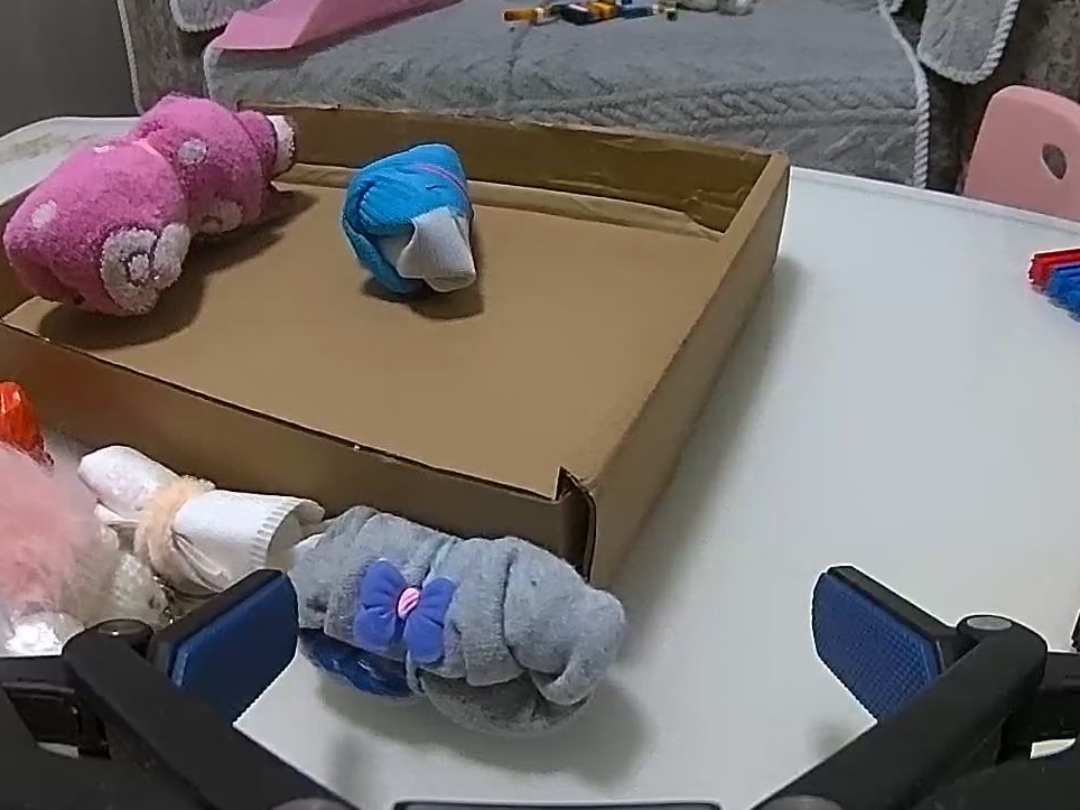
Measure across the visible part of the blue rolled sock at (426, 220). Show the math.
Actual size ≈ 5.0 cm
Edge pixels: (346, 240), (472, 209)
Size in pixels = √((472 − 346)² + (240 − 209)²) = 130 px
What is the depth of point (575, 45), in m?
1.119
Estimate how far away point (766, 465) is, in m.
0.242
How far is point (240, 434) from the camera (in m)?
0.193
